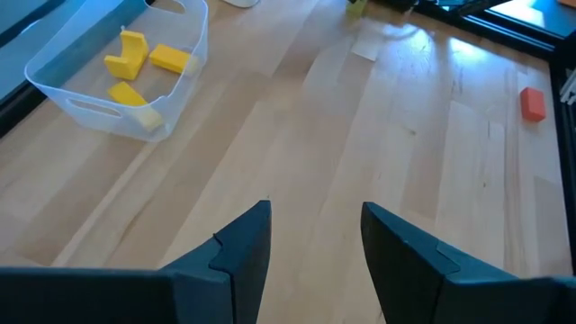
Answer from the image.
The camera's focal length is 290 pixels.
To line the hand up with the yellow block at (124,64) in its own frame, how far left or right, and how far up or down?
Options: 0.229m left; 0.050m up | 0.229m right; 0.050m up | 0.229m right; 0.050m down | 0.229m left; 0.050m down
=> 0.229m left; 0.050m up
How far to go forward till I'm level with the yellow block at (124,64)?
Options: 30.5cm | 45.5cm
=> 30.5cm
